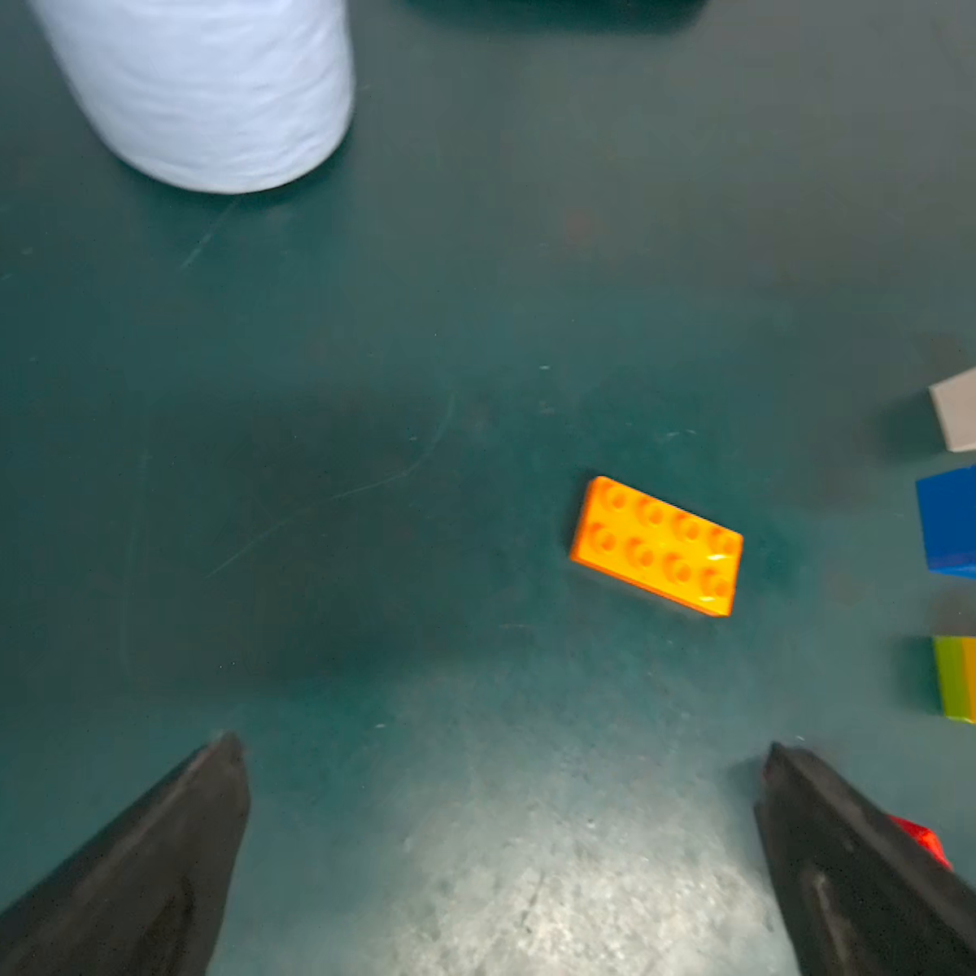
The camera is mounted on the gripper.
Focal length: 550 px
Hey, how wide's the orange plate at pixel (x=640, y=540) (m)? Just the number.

0.032

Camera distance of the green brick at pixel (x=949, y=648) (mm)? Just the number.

226

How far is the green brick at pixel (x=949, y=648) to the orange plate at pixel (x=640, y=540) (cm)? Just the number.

14.1

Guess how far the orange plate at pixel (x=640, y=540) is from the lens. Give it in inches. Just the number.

8.2

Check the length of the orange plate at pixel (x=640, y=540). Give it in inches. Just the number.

2.6

